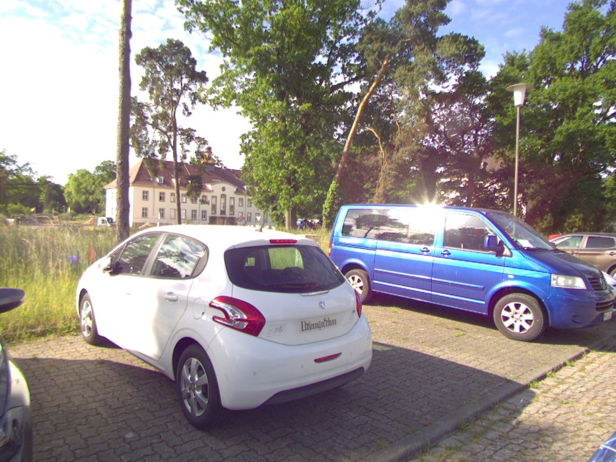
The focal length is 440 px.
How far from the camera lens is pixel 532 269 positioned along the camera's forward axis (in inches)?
263

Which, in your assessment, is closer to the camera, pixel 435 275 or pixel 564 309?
pixel 564 309

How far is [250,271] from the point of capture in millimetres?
3311

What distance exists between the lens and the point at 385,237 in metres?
8.41

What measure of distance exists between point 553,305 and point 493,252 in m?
1.05

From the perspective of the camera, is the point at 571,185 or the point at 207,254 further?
the point at 571,185

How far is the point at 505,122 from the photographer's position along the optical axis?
181ft

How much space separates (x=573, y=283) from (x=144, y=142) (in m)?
49.1

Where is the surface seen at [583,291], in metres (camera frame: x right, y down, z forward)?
(3.72, 0.80, 6.37)

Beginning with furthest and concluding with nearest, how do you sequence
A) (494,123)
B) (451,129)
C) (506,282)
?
(451,129) > (494,123) > (506,282)

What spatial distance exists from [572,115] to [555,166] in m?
14.2

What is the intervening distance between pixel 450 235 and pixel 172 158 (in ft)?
146

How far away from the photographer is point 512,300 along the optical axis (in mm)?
6825

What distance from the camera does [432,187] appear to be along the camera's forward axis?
1786 inches

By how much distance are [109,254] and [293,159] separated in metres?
34.2

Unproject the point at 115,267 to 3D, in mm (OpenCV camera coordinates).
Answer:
(-2067, 374, 4502)

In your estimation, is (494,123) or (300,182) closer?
(300,182)

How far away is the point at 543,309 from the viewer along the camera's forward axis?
21.6ft

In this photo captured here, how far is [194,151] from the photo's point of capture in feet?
163

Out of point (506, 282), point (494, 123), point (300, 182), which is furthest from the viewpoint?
point (494, 123)

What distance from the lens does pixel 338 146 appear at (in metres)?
38.3

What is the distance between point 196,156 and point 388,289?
45.1m

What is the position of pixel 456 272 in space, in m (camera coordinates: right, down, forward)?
(2.38, 0.65, 7.38)
